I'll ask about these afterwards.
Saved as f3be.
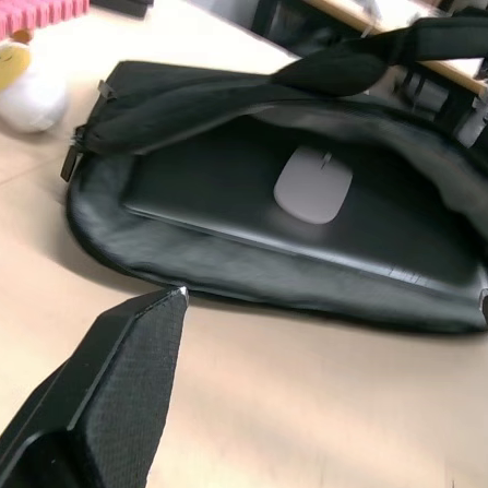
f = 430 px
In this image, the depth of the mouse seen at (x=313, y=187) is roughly 0.34 m.
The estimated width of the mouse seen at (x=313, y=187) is 0.05 m.
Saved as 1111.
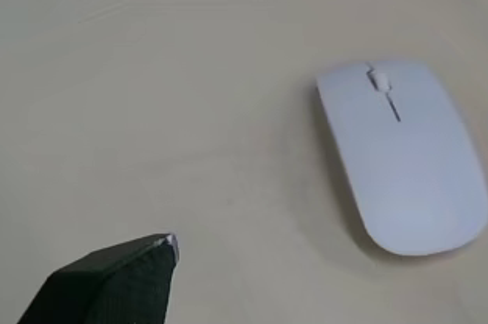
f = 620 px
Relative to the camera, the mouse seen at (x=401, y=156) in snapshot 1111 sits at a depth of 0.26 m.
